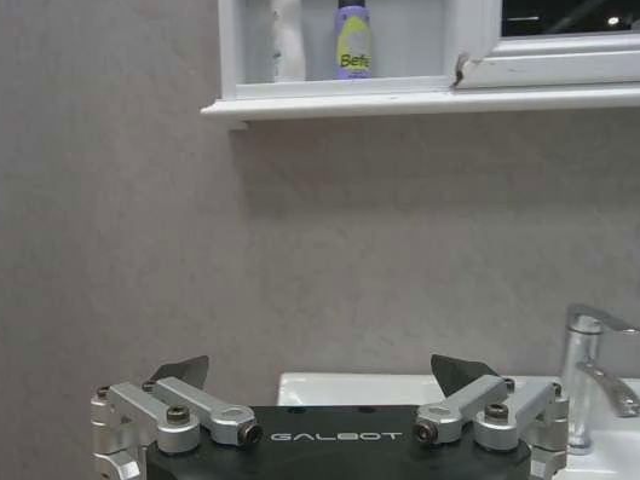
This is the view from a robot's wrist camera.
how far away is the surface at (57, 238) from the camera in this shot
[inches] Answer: 28.3
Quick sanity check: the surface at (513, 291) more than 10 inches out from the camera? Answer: yes
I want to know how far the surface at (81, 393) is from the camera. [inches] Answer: 29.5
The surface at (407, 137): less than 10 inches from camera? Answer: no
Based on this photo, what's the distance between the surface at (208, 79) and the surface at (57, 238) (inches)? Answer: 13.5
